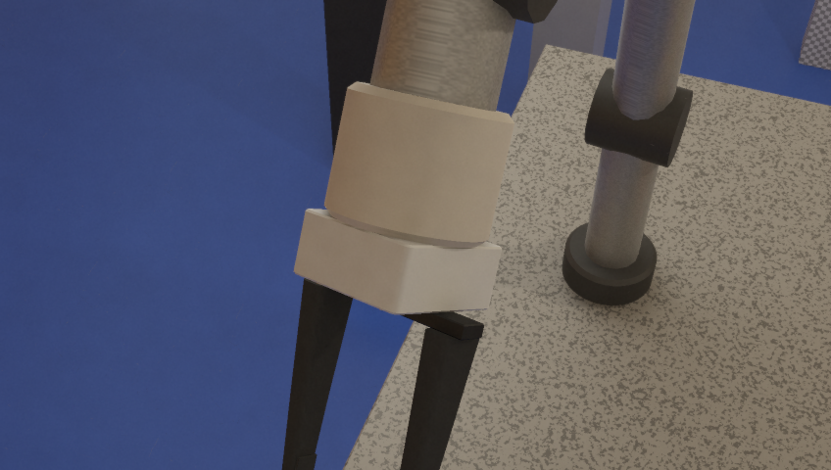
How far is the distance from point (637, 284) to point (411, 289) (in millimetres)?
617

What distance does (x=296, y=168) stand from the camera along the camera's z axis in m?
2.309

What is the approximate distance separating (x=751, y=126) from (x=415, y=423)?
0.876 meters

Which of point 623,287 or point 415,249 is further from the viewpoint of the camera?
point 623,287

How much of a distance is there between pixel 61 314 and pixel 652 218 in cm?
132.8

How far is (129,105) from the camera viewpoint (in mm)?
2459

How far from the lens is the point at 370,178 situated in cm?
38.5

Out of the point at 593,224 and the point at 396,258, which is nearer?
the point at 396,258

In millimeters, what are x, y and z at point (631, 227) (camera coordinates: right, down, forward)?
(191, -7, 932)

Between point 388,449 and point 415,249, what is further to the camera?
point 388,449

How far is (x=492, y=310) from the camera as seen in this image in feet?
3.208

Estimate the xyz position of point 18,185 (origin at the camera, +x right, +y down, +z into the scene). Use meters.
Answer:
(-0.854, -0.106, 2.263)

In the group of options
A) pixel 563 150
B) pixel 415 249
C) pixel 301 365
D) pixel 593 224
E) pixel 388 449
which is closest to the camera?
pixel 415 249

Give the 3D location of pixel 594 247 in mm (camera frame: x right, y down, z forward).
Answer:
(163, 11, 963)

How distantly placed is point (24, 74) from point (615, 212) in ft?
6.556

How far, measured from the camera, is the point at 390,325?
2000 millimetres

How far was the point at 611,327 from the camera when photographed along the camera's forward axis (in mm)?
965

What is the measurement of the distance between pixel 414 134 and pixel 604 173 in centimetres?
55.1

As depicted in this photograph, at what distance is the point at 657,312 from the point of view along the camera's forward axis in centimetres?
97.8

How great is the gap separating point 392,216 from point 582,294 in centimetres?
62.4

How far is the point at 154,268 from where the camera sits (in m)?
2.097

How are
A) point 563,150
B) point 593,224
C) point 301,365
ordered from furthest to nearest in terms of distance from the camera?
1. point 563,150
2. point 593,224
3. point 301,365

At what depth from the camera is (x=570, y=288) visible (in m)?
0.993
